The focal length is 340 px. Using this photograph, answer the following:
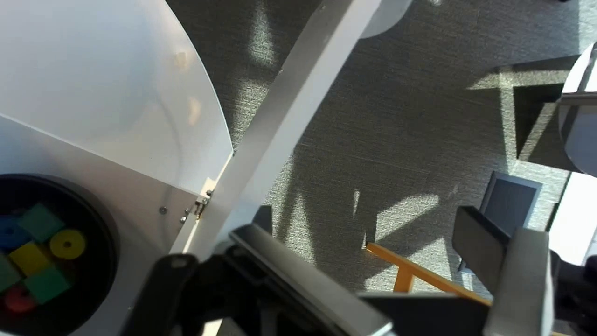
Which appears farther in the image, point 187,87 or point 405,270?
point 405,270

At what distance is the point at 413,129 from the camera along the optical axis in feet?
4.24

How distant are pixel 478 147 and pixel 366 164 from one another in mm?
461

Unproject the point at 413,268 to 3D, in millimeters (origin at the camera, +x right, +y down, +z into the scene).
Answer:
(398, 346, 1201)

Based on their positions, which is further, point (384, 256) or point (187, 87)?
point (384, 256)

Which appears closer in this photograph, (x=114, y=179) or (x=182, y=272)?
(x=182, y=272)

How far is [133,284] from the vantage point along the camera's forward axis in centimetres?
40.1

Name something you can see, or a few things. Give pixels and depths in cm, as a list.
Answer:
- wooden bar [405, 268]: 122.5 cm
- black bowl [100, 252]: 37.5 cm

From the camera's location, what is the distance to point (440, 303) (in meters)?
0.09

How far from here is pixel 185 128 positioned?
0.47 m

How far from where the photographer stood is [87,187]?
1.277 feet

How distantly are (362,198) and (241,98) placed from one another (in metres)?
0.58

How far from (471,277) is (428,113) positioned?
73.8 cm

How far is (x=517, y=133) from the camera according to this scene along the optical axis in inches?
53.57

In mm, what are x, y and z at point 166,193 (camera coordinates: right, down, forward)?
(-159, 28, 410)

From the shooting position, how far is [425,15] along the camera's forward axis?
47.85 inches

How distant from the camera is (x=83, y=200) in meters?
0.33

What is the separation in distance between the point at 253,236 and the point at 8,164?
393 mm
